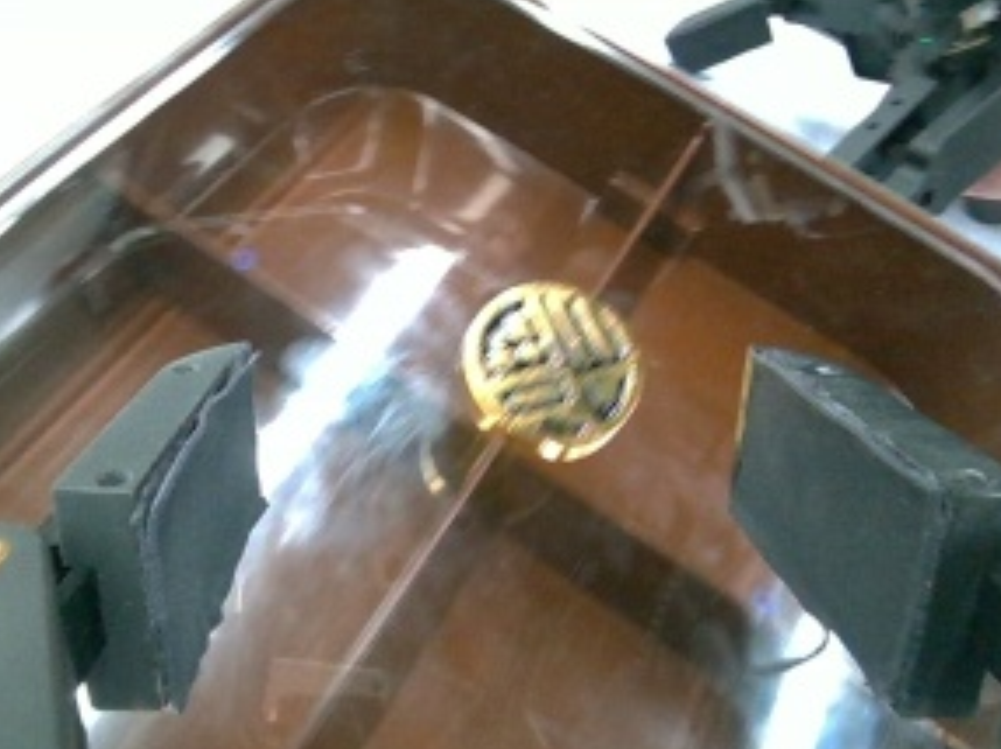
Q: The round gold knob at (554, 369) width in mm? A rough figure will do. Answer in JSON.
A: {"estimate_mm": 32}
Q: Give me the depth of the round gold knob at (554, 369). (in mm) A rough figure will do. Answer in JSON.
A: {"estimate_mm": 138}
